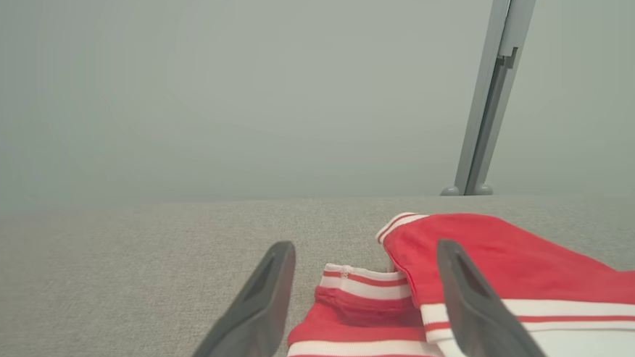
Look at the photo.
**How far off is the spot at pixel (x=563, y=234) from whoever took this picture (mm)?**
around 307 mm

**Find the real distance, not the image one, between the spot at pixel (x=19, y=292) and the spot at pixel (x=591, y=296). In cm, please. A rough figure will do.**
around 37 cm

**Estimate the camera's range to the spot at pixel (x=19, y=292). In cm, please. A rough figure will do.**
around 26 cm

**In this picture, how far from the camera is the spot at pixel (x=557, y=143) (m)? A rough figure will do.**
around 0.67 m

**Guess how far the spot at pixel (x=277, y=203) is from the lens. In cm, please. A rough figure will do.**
around 39 cm

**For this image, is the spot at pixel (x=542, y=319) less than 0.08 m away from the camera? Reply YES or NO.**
NO

